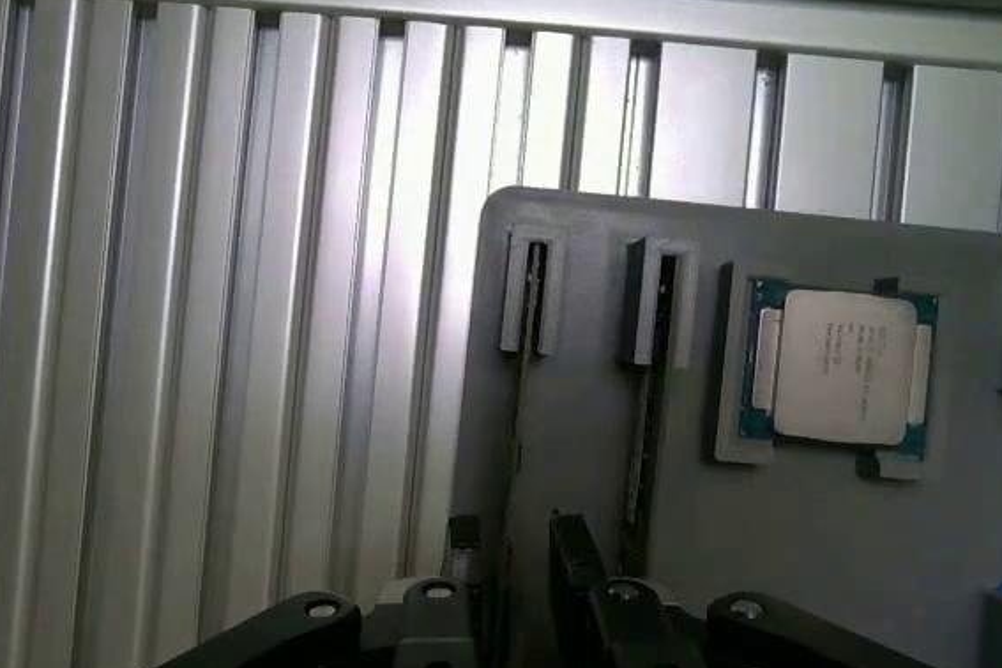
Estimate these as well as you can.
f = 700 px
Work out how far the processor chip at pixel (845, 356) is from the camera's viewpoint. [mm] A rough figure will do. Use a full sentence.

The camera depth at the processor chip at pixel (845, 356) is 195 mm.

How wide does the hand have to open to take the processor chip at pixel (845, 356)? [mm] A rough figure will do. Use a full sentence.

A grasp on the processor chip at pixel (845, 356) requires a jaw opening of about 38 mm.

